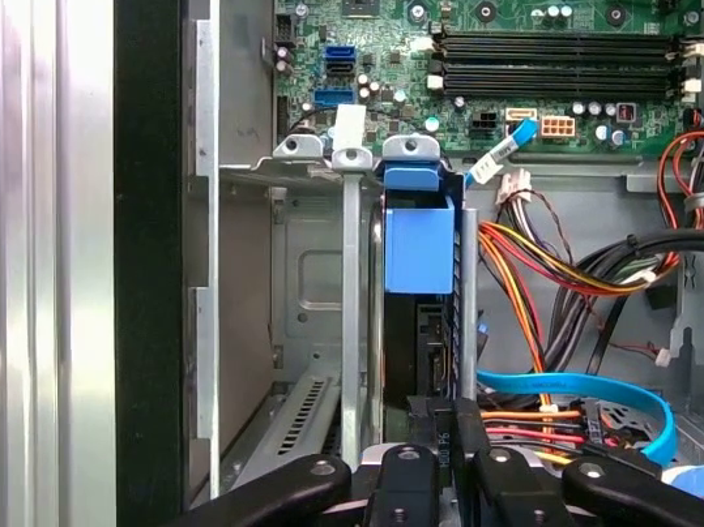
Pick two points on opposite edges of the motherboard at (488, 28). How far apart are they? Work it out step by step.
Real span ≈ 24.4 cm
Opposite edges: (276, 28), (700, 28)
Span in the image = 700 - 276 = 424 px
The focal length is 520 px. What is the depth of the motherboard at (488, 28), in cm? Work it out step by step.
Depth = focal length × real span / span in the image = 520 × 24.4 / 424 = 29.9 cm
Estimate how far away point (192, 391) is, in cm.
14.7
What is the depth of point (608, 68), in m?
0.294
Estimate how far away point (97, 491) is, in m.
0.322
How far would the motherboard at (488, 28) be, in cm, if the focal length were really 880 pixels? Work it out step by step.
Depth = focal length × real span / span in the image = 880 × 24.4 / 424 = 50.6 cm
